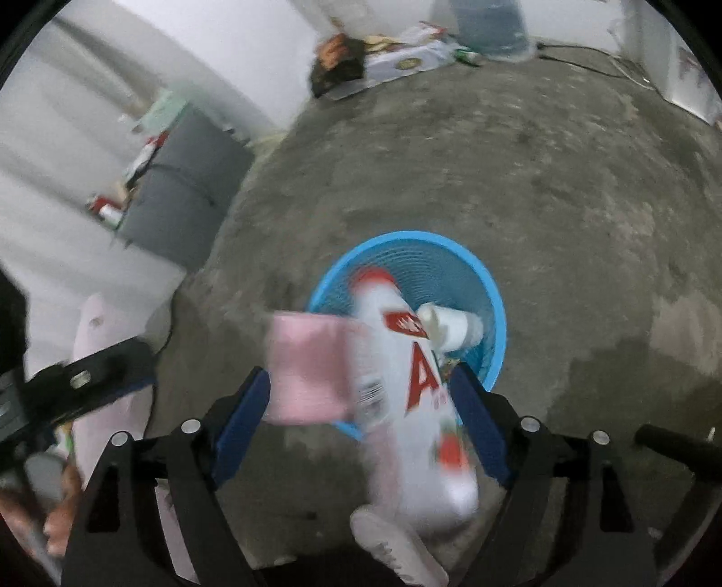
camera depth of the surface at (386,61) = 69.9 cm
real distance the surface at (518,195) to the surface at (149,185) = 109.5 cm
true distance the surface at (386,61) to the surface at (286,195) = 60.2 cm
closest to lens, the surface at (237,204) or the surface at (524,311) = the surface at (524,311)
